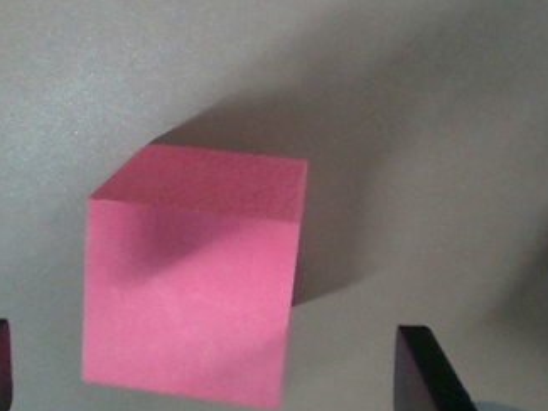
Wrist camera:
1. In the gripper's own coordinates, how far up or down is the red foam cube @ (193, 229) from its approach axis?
It's 3 centimetres up in the gripper's frame.
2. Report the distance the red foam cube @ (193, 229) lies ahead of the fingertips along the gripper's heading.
Something like 2 centimetres.
